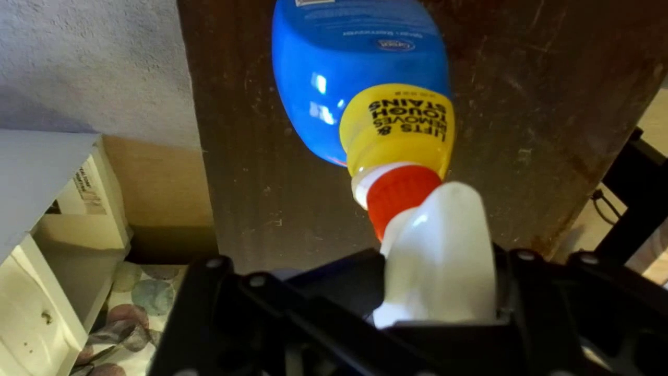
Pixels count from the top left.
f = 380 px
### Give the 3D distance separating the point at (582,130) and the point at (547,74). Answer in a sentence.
In the real scene, the point at (582,130) and the point at (547,74) are separated by 92 millimetres, point to point.

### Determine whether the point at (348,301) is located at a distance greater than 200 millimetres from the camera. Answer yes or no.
No

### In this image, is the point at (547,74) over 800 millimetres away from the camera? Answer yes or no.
No

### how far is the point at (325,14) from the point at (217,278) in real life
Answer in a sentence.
The distance of the point at (217,278) from the point at (325,14) is about 172 millimetres.

